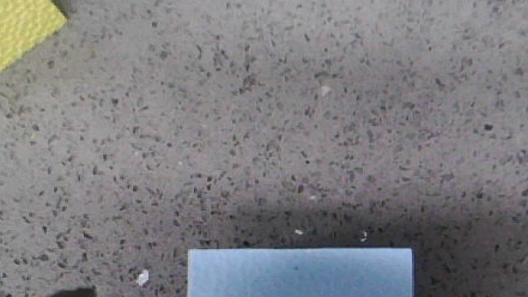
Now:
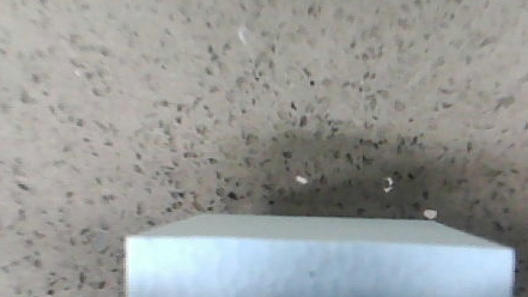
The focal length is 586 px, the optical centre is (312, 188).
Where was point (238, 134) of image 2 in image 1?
[252, 198]
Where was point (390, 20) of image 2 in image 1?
[363, 120]
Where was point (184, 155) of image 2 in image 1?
[211, 213]
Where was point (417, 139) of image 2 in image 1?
[384, 203]
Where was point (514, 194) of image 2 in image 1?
[457, 244]
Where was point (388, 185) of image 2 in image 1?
[363, 236]
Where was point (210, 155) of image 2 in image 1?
[230, 213]
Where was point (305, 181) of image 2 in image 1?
[301, 233]
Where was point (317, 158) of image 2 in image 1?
[311, 216]
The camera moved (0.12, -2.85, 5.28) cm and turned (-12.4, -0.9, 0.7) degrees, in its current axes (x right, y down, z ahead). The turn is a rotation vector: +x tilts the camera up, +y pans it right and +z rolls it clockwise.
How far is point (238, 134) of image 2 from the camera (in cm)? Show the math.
In image 1: (252, 198)
Lens distortion: small
Corrected for the turn = (252, 198) rotated by (12.4, 0.9, -0.7) degrees = (260, 70)
Disparity in y = 70 − 134 = -64 px
Pixels from centre = 70 − 188 = -118 px
Depth = (focal length × move down − pixels from centre × move ahead) ÷ disparity = (586 × (-2.85) − (-118) × 5.28) ÷ (-64) = (-1670.1 − (-623.04)) ÷ (-64) = -1047.06 ÷ (-64) = 16.4 cm
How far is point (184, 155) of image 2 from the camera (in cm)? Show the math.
In image 1: (211, 213)
Lens distortion: small
Corrected for the turn = (211, 213) rotated by (12.4, 0.9, -0.7) degrees = (219, 86)
Disparity in y = 86 − 155 = -69 px
Pixels from centre = 86 − 188 = -102 px
Depth = (focal length × move down − pixels from centre × move ahead) ÷ disparity = (586 × (-2.85) − (-102) × 5.28) ÷ (-69) = (-1670.1 − (-538.56)) ÷ (-69) = -1131.54 ÷ (-69) = 16.4 cm
